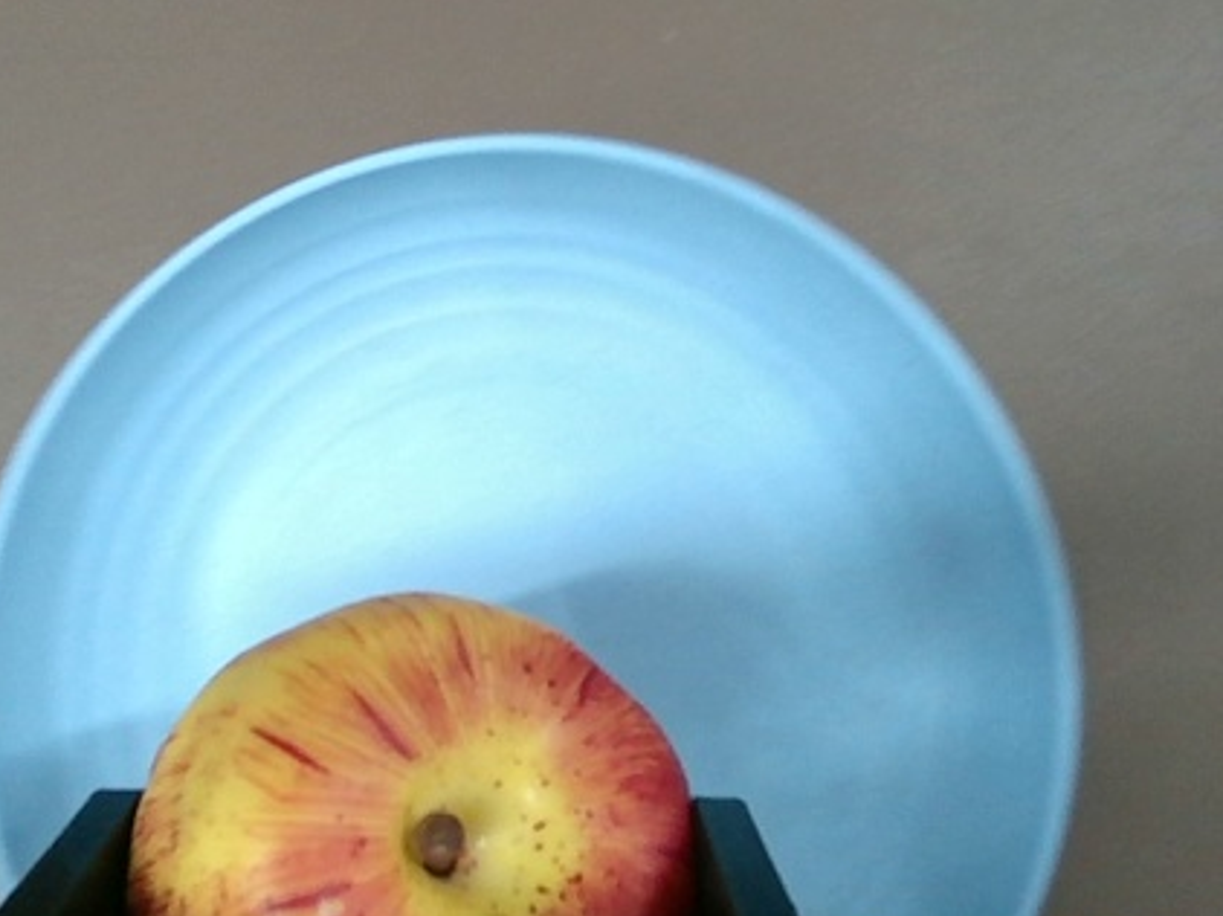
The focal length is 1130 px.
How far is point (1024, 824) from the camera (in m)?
0.201
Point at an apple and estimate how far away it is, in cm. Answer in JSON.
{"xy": [412, 862], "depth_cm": 12.0}
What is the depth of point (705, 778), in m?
0.220
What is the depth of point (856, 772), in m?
0.216
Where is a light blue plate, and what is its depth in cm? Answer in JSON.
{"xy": [581, 384], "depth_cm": 22.6}
